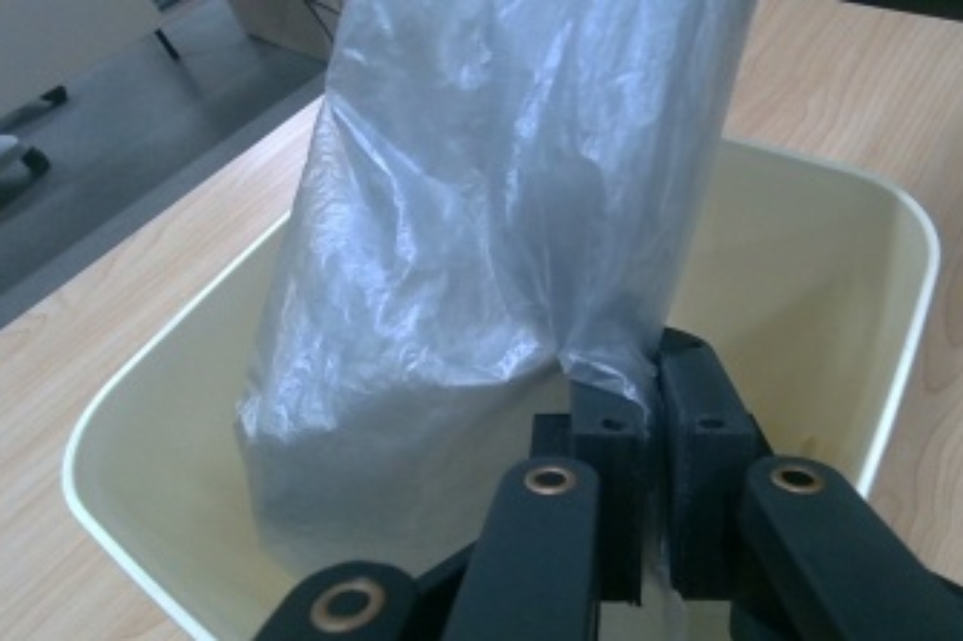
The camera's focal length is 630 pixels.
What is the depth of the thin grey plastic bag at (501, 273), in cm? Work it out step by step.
Actual size: about 6.2 cm
Edge pixels: (291, 218), (666, 317)
Apparent size = sqrt((666 - 291)^2 + (317 - 218)^2) = 388 px
Distance from the camera = focal length * actual size / apparent size = 630 * 6.2 / 388 = 10.1 cm
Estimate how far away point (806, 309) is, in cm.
18.7
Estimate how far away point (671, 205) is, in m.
0.092
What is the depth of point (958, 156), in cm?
34.8
